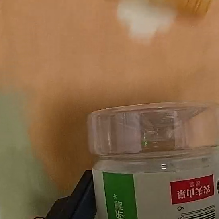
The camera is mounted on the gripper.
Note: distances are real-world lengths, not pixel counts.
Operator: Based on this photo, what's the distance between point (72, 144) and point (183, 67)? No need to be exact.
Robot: About 9 centimetres, straight-line.
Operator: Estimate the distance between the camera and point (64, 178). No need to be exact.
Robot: Somewhere near 15 centimetres.
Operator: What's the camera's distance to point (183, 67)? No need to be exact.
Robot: 16 centimetres or so.
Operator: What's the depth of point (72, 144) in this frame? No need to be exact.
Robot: It's roughly 15 centimetres from the lens.
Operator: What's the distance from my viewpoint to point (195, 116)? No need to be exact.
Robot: 9 centimetres or so.
